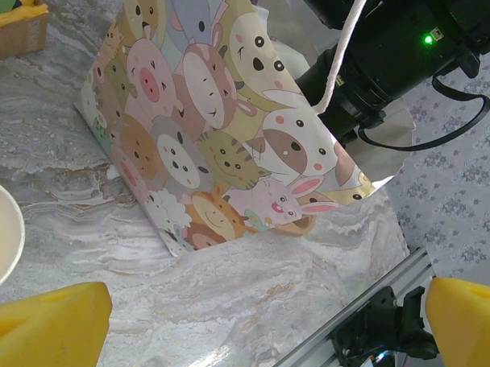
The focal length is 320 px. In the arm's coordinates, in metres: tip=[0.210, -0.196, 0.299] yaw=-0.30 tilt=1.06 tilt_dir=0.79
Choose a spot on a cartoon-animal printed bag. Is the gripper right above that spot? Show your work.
Cartoon-animal printed bag: at (210, 146)
Spot straight below the gripper: (76, 315)
Error right in the image ≈ 0.027 m
Error up in the image ≈ 0.106 m
Image right, in the arm's axes = (cos(yaw), sin(yaw)) = (cos(-0.30), sin(-0.30)) = (0.955, -0.296)
Image up, in the arm's axes = (-sin(yaw), cos(yaw)) = (0.296, 0.955)
Move = error right × image right + error up × image up = 0.027 × (0.955, -0.296) + 0.106 × (0.296, 0.955) = (0.057, 0.093) m
Target = tip + move = (0.210, -0.196) + (0.057, 0.093) = (0.267, -0.103) m
Length of the move = √(0.057² + 0.093²) = 0.109 m
Lined up (within 0.02 m)? 0.109 ≥ 0.02, so no
